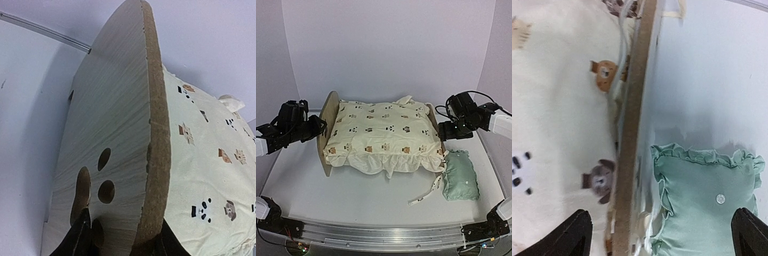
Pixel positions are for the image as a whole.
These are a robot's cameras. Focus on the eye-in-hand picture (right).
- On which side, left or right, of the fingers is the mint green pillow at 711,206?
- I'd say right.
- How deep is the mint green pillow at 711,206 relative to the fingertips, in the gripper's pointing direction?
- 3.4 in ahead.
